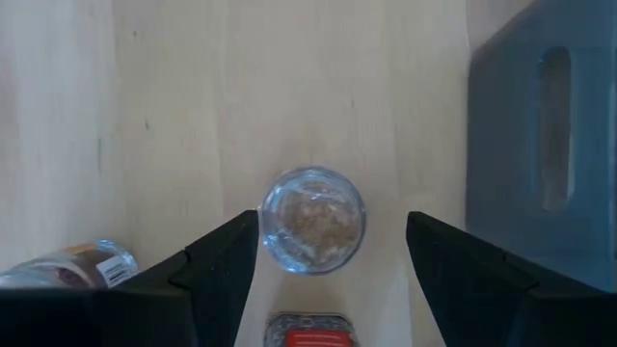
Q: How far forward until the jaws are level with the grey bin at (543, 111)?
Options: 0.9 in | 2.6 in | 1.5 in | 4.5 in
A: 0.9 in
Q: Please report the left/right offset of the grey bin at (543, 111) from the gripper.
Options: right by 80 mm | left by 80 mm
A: right by 80 mm
